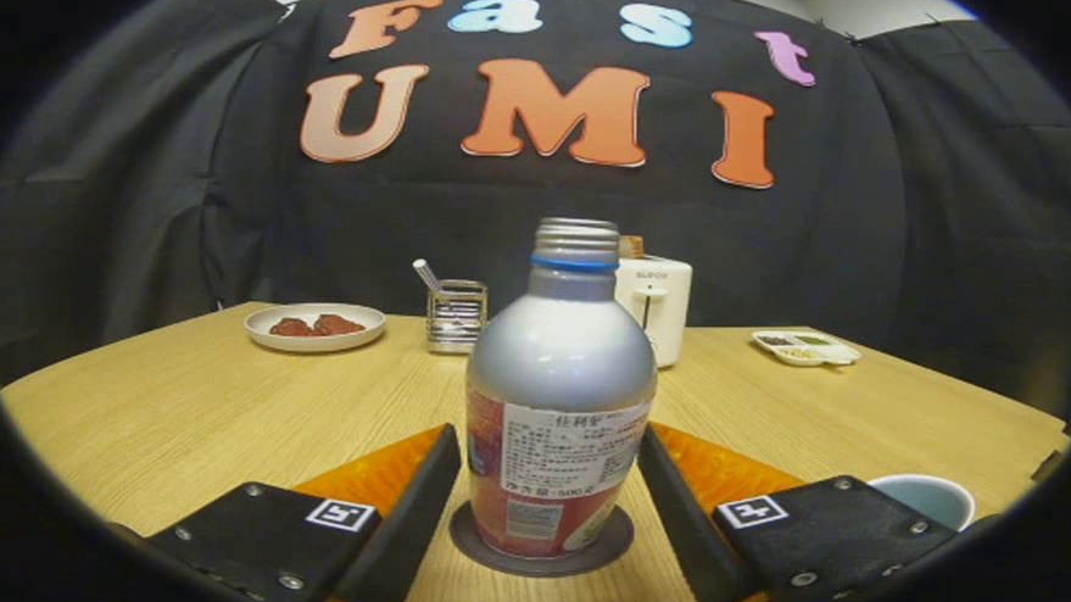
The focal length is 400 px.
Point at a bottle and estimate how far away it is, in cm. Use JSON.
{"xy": [561, 366], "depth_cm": 11.0}
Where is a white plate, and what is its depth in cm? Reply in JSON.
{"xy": [361, 315], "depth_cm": 58.5}
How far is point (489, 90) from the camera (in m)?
0.743
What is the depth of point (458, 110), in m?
0.755
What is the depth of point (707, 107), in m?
0.721
